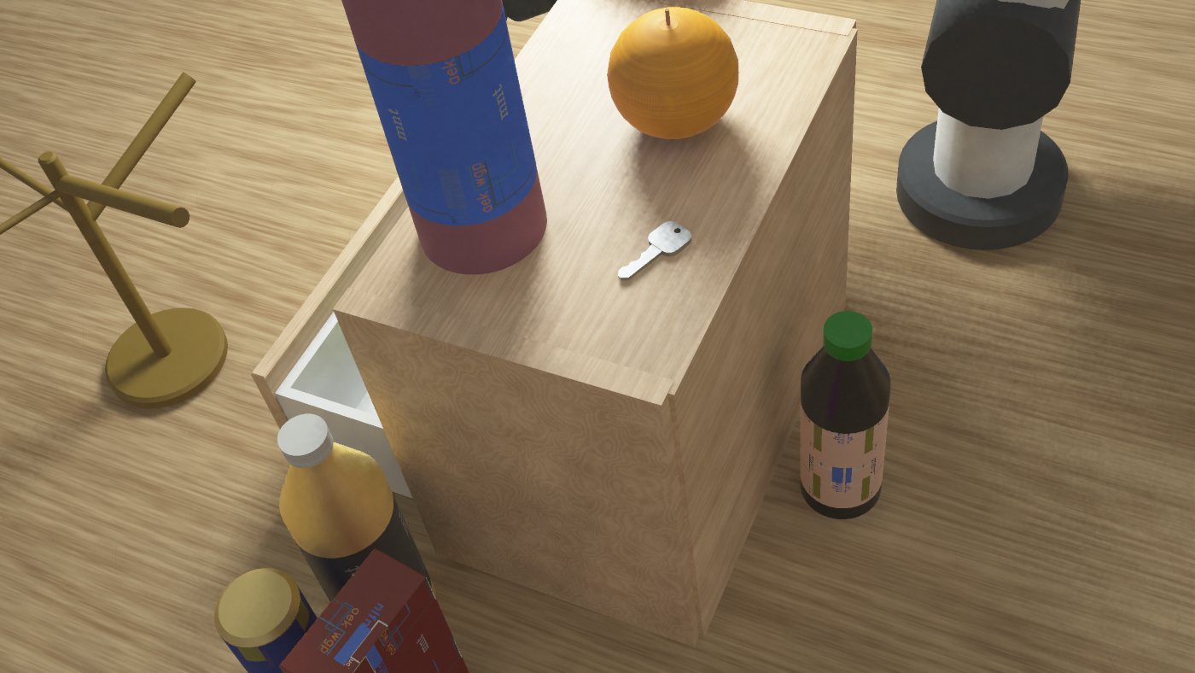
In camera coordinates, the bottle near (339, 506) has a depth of 78 centimetres.
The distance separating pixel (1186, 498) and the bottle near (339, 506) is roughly 58 centimetres.
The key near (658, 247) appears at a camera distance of 73 centimetres.
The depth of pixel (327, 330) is 95 centimetres.
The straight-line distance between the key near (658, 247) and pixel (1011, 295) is 42 centimetres.
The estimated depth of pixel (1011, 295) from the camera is 103 centimetres.
